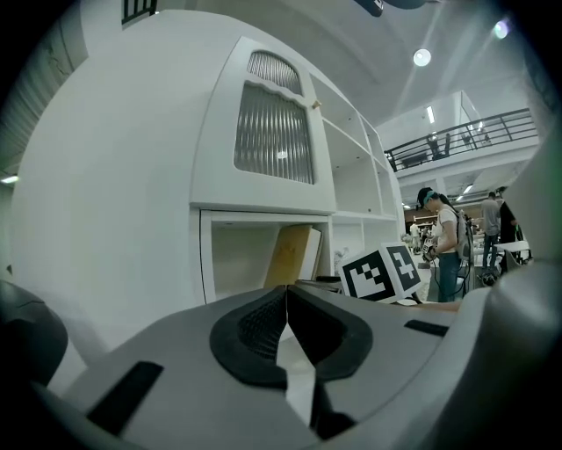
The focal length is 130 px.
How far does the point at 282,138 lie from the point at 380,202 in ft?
1.777

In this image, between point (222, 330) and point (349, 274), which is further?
point (349, 274)

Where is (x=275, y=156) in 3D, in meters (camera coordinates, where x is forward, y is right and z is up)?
(0.236, -0.014, 0.127)

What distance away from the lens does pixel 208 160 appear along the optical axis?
169 mm

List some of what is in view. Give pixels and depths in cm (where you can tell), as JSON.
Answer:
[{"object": "person", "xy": [443, 242]}, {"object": "book", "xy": [291, 256], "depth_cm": 31.6}]

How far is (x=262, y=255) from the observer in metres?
0.451

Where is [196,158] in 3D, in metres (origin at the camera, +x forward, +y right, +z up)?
(0.160, -0.124, 0.093)

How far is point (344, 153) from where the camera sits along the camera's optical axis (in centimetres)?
54.4

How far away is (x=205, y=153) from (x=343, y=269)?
25.1cm

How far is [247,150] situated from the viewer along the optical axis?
8.15 inches

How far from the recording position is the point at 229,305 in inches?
2.90

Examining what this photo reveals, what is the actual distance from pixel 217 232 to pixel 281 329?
0.350 meters

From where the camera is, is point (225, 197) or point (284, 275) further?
point (284, 275)

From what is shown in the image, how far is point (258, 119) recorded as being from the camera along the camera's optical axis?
8.83 inches

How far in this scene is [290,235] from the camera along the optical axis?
352mm

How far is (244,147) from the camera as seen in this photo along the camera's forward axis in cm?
20.5

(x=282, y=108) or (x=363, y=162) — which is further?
(x=363, y=162)

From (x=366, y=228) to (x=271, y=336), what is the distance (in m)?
1.003
